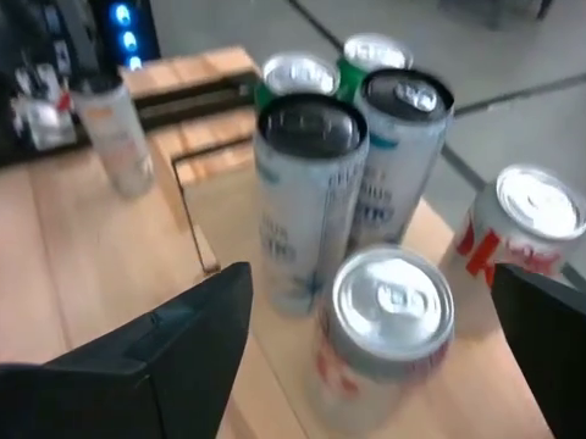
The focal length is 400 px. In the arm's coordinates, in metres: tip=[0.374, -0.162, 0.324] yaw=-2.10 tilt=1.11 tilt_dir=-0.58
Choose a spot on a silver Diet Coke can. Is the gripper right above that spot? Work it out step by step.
Silver Diet Coke can: at (385, 333)
Where the gripper would land: (353, 383)
Error right in the picture ~ 0.011 m
Error up in the picture ~ 0.015 m
Picture right, in the arm's axes = (cos(yaw), sin(yaw)) = (cos(-2.10), sin(-2.10)) = (-0.505, -0.863)
Picture up, in the arm's axes = (-sin(yaw), cos(yaw)) = (0.863, -0.505)
Move = error right * picture right + error up * picture up = 0.011 * (-0.505, -0.863) + 0.015 * (0.863, -0.505) = (0.007, -0.017) m
Target = tip + move = (0.374, -0.162) + (0.007, -0.017) = (0.381, -0.179) m
Distance to move = sqrt(0.007**2 + (-0.017)**2) = 0.018 m
Lined up (within 0.02 m)? 0.018 < 0.02, so yes
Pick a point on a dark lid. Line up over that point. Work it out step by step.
Dark lid: at (311, 126)
Where the gripper would land: (353, 383)
Error right in the picture ~ -0.025 m
Error up in the picture ~ 0.099 m
Picture right, in the arm's axes = (cos(yaw), sin(yaw)) = (cos(-2.10), sin(-2.10)) = (-0.505, -0.863)
Picture up, in the arm's axes = (-sin(yaw), cos(yaw)) = (0.863, -0.505)
Move = error right * picture right + error up * picture up = -0.025 * (-0.505, -0.863) + 0.099 * (0.863, -0.505) = (0.098, -0.028) m
Target = tip + move = (0.374, -0.162) + (0.098, -0.028) = (0.472, -0.190) m
Distance to move = sqrt(0.098**2 + (-0.028)**2) = 0.102 m
Lined up to begin with (within 0.02 m)? 0.102 >= 0.02, so no
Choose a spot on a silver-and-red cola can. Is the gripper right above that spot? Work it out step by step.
Silver-and-red cola can: at (523, 231)
Where the gripper would land: (353, 383)
Error right in the picture ~ 0.091 m
Error up in the picture ~ 0.080 m
Picture right, in the arm's axes = (cos(yaw), sin(yaw)) = (cos(-2.10), sin(-2.10)) = (-0.505, -0.863)
Picture up, in the arm's axes = (-sin(yaw), cos(yaw)) = (0.863, -0.505)
Move = error right * picture right + error up * picture up = 0.091 * (-0.505, -0.863) + 0.080 * (0.863, -0.505) = (0.023, -0.119) m
Target = tip + move = (0.374, -0.162) + (0.023, -0.119) = (0.397, -0.281) m
Distance to move = sqrt(0.023**2 + (-0.119)**2) = 0.121 m
Lined up (within 0.02 m)? 0.121 >= 0.02, so no
